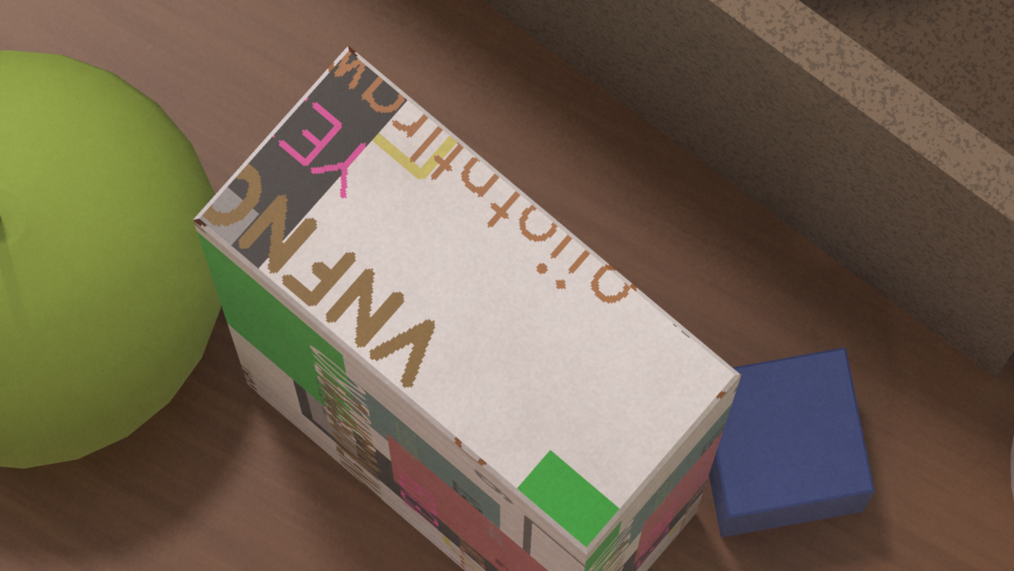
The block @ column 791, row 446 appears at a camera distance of 0.864 m.
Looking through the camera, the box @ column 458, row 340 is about 0.728 m away.
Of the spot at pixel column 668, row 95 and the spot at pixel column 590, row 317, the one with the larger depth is the spot at pixel column 668, row 95.
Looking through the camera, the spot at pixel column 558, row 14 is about 0.877 m away.
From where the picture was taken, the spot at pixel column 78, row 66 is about 0.852 m away.
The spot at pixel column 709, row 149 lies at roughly 0.891 m from the camera.
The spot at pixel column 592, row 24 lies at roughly 0.865 m from the camera.
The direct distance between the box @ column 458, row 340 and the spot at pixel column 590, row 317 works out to 0.023 m.
